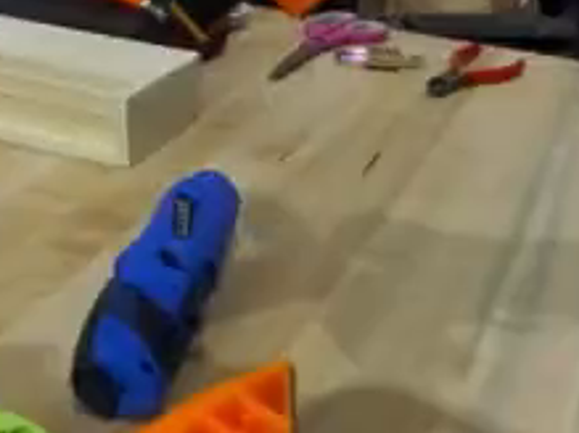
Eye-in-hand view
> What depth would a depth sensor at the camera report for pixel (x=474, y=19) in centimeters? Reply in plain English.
Seen from the camera, pixel (x=474, y=19) lies at a depth of 125.3cm.
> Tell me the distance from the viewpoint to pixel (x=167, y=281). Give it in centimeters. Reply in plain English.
Pixel (x=167, y=281) is at a depth of 46.8cm.
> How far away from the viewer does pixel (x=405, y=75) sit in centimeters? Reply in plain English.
Measured from the camera, pixel (x=405, y=75) is 89.1cm away.
